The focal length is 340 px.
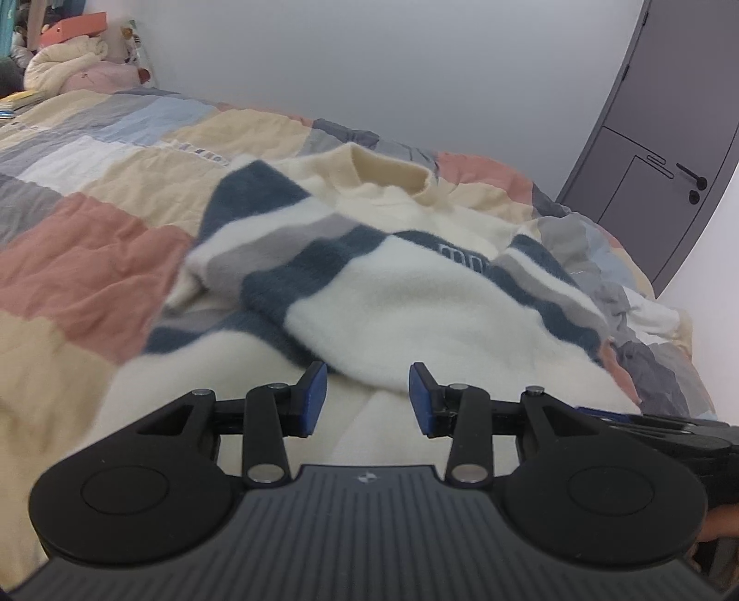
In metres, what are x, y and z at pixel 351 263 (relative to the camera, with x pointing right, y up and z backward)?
(-0.013, 0.021, -0.277)

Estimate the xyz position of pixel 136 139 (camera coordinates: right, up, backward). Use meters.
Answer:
(-0.398, 0.257, -0.457)

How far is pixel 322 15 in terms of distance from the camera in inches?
47.88

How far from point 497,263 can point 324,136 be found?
468 mm

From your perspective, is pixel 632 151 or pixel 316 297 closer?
pixel 316 297

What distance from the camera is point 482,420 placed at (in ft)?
0.271

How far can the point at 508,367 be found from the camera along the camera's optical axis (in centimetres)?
25.8

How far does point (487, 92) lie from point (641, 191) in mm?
875

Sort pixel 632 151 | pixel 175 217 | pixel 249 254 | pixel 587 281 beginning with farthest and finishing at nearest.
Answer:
pixel 632 151 > pixel 587 281 > pixel 175 217 > pixel 249 254

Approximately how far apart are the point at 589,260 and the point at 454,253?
44.3 cm

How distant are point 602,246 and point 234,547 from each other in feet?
2.981

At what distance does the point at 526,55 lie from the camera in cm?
128.7

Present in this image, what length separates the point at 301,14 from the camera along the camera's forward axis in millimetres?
1209

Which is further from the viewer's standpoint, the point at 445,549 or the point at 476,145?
the point at 476,145

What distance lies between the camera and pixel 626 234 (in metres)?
1.227

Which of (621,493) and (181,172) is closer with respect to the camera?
(621,493)

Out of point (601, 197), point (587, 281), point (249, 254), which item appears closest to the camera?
point (249, 254)

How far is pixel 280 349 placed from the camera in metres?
0.218

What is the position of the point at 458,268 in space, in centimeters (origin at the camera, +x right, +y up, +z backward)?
(8.2, 1.9, -30.7)

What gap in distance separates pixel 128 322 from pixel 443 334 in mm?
249

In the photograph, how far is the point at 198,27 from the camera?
1.202 metres

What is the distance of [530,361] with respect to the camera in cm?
27.4

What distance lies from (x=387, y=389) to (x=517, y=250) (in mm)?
274
